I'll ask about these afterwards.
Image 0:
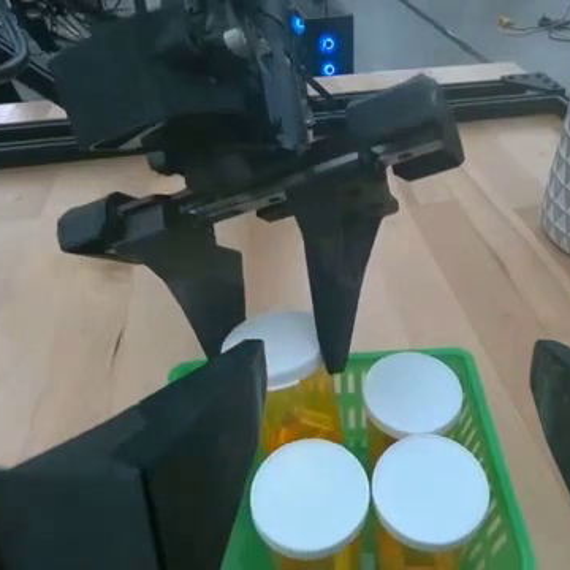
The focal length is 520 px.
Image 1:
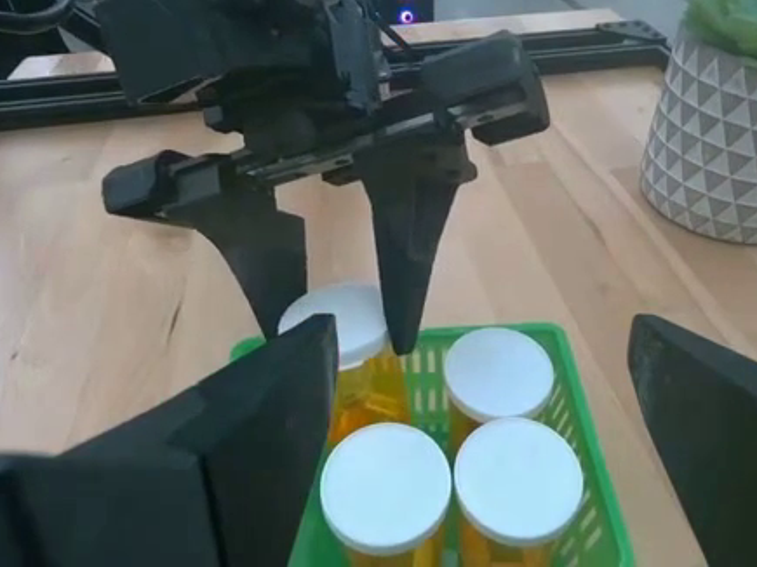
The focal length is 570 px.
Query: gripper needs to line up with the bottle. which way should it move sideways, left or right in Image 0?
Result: right
